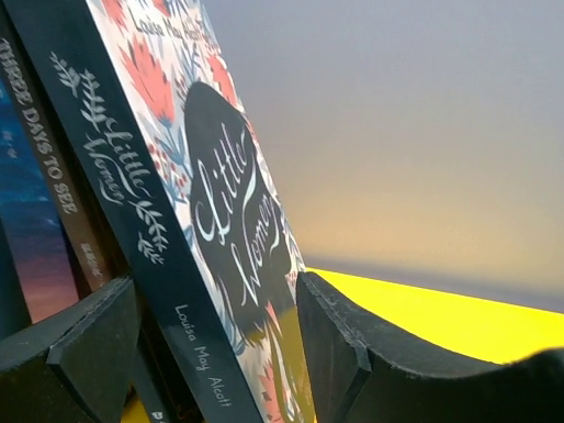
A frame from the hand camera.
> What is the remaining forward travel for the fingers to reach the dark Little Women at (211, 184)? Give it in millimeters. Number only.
34
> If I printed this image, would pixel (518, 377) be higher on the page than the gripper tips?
no
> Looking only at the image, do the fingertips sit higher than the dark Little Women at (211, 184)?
no
